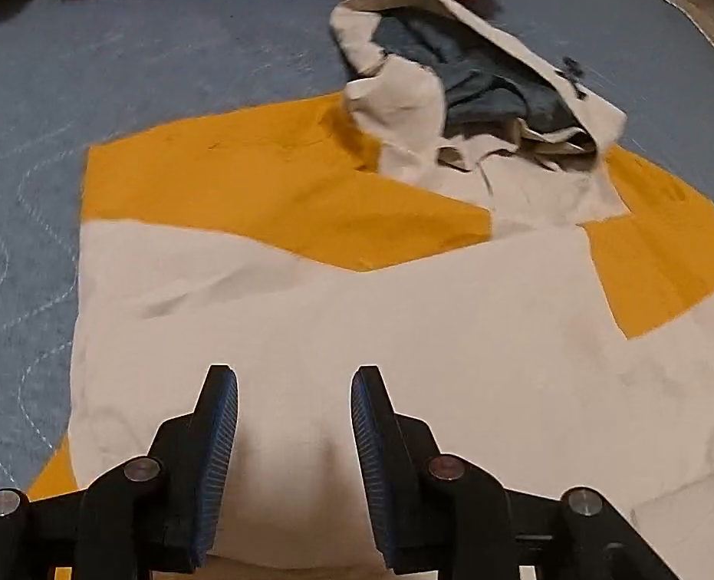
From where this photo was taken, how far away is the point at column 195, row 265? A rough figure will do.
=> 24 cm
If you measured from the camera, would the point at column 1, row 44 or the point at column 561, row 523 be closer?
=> the point at column 561, row 523
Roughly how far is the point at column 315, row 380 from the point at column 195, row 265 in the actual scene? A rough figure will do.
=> 9 cm
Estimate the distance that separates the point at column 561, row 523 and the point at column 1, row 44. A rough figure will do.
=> 60 cm
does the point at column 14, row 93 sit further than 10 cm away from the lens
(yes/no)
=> yes
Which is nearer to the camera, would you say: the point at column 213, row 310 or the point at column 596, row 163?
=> the point at column 213, row 310
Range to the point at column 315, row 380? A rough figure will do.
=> 23 cm
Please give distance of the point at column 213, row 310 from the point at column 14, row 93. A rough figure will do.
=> 32 cm
